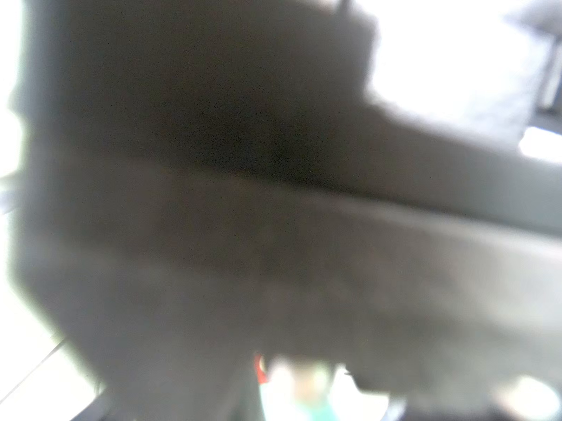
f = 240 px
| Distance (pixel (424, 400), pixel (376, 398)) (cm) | 1.1 |
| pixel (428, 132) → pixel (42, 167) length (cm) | 5.6 |
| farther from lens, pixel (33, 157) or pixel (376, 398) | pixel (376, 398) |
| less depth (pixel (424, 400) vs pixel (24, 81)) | pixel (24, 81) |
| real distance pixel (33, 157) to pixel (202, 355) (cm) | 3.9 |
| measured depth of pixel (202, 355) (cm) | 4.4 |
